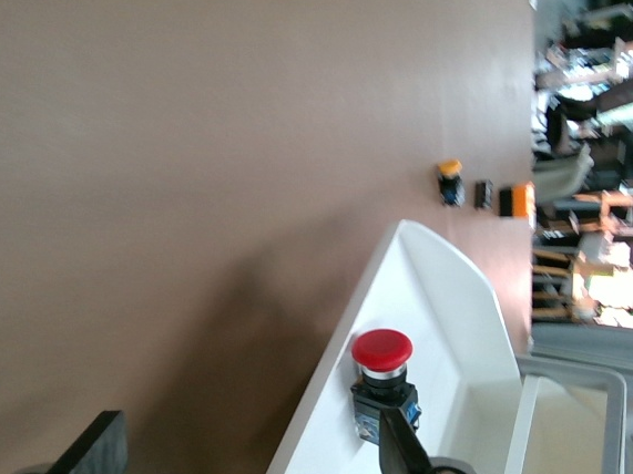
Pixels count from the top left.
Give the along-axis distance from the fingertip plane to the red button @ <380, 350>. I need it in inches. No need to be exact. About 5 inches
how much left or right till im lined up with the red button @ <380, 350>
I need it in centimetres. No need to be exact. Right 8 centimetres
